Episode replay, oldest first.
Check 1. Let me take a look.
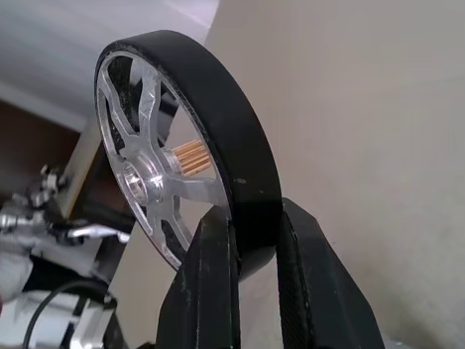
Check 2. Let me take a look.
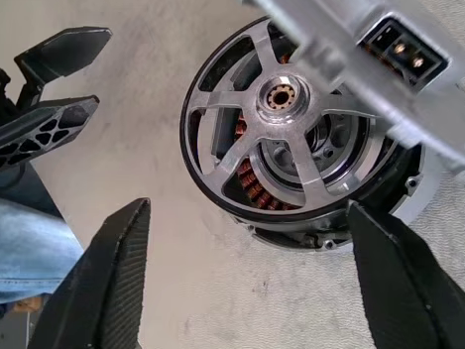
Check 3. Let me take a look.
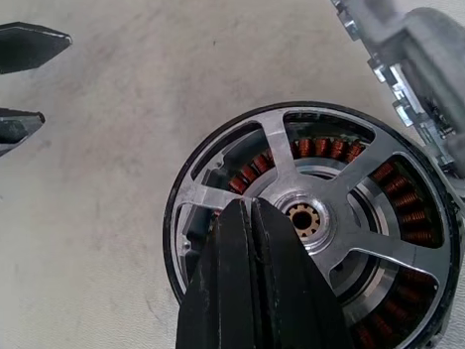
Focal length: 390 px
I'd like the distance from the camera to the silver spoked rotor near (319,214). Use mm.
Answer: Around 112 millimeters.
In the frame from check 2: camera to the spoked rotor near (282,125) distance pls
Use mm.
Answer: Around 146 millimeters.
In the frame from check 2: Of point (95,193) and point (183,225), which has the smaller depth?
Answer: Should be point (183,225).
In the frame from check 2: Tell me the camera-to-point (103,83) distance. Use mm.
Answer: About 318 millimeters.
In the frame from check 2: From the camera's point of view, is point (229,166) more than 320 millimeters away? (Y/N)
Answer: N
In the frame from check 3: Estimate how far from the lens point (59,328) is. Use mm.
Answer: The camera is 196 millimeters from point (59,328).
